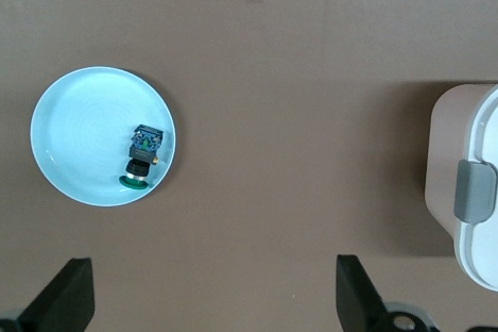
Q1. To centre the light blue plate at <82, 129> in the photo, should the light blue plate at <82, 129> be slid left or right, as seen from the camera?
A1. right

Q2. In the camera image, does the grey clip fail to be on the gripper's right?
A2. no

